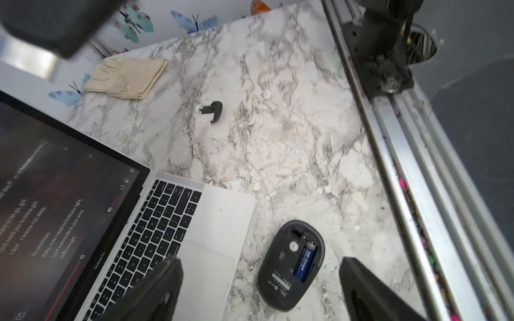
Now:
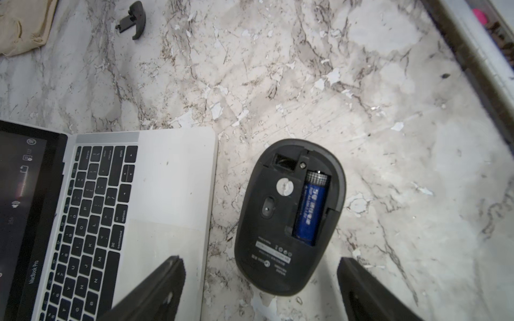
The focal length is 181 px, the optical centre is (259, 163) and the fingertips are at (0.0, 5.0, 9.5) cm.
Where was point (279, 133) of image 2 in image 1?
[292, 211]
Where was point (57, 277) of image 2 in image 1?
[117, 269]
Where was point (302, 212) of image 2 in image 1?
[300, 262]
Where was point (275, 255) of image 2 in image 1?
[282, 283]
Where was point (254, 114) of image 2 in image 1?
[280, 195]
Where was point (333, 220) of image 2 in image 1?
[315, 271]
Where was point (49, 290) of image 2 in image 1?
[108, 277]
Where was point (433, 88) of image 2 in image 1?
[376, 212]
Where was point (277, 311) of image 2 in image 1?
out of view
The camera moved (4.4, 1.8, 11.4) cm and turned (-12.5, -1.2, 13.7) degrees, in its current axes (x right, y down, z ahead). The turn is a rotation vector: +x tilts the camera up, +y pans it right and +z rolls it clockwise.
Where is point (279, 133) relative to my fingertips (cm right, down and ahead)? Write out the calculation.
Match in image 1: (292, 211)
Lens distortion: small, but non-square pixels can throw off triangulation
Depth ~ 15.0 cm
Right of the camera = (x - centre x) * depth / focal length = (279 - 259) * 15.0 / 181 = 1.7 cm
Down from the camera = (y - centre y) * depth / focal length = (133 - 163) * 15.0 / 181 = -2.5 cm
Offset = (right, down, depth) - fingertips = (1.7, -2.5, 15.0) - (0.0, 5.0, 9.5) = (1.7, -7.5, 5.5) cm
Between the fingers? no
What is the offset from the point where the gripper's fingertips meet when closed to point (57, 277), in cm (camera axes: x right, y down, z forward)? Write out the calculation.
Match in image 1: (117, 269)
Lens distortion: small
Without the rotation = (117, 269) rotated by (12.5, 1.2, -13.7) degrees = (159, 246)
Disparity in x = 159 - 57 = 102 px
Pixels from centre = 159 - 259 = -100 px
Depth = (focal length * move right - pixels from centre * move ahead) / disparity = (181 * 4.4 - (-100) * 11.4) / 102 = (796.4 - (-1140)) / 102 = 1936.4 / 102 = 19.0 cm
Right of the camera ~ -21.4 cm
Down from the camera ~ 11.3 cm
Offset = (right, down, depth) - fingertips = (-21.4, 11.3, 19.0) - (0.0, 5.0, 9.5) = (-21.4, 6.3, 9.5) cm
Between the fingers? no
